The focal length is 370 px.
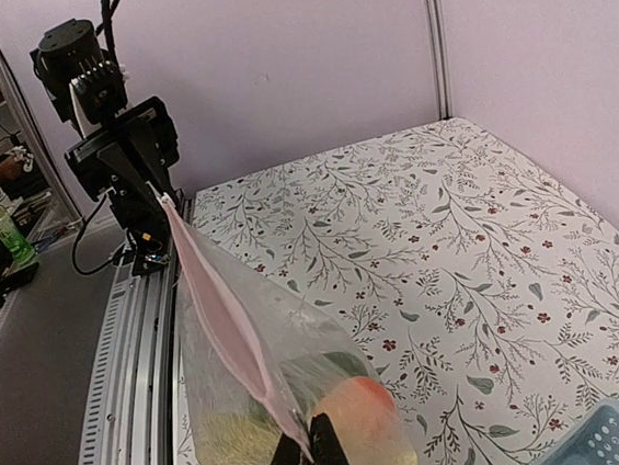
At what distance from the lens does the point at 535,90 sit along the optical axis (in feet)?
1.900

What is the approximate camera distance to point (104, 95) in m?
0.237

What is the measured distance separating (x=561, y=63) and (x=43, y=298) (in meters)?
1.123

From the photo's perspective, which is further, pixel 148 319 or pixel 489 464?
pixel 148 319

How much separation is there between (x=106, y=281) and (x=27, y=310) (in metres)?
0.233

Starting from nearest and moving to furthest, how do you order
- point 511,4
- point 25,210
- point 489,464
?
point 489,464 → point 511,4 → point 25,210

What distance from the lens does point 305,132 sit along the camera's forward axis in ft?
2.983

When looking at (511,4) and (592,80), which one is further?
(511,4)

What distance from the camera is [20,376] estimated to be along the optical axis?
1.640 feet

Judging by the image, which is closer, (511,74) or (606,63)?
(606,63)

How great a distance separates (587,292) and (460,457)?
0.282 m

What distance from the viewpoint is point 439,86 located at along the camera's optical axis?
35.59 inches

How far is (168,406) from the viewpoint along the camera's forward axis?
1.389 ft

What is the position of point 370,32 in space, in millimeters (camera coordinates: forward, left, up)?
(800, -148, 478)

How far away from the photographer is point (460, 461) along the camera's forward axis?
29.7cm

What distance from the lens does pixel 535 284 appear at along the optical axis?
43.6cm

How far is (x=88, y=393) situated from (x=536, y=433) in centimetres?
58.4

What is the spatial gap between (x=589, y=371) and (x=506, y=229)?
0.266 metres

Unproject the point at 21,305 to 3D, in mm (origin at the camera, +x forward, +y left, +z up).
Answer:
(674, 666, -168)

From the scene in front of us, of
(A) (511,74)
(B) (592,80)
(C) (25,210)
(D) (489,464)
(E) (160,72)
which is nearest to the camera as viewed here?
(D) (489,464)

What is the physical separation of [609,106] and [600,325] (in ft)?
1.070

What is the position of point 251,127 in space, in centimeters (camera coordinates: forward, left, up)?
(87.3, 14.0, 25.3)

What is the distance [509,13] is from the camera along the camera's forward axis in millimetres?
554
